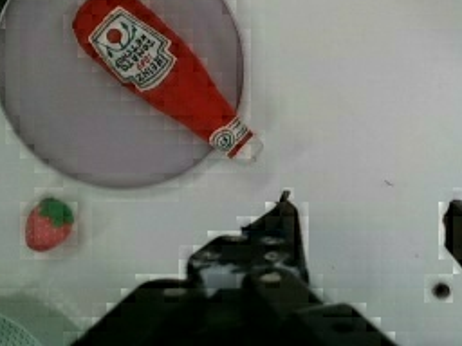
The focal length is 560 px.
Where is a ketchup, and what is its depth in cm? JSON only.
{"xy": [163, 74], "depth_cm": 49.6}
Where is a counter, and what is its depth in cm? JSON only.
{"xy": [417, 76], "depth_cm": 55.2}
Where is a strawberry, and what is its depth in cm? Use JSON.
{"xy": [47, 222], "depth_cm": 52.6}
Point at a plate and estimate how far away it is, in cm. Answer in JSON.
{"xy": [56, 137], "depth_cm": 53.8}
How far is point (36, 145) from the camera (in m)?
0.53
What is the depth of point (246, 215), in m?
0.54
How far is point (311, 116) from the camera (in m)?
0.55
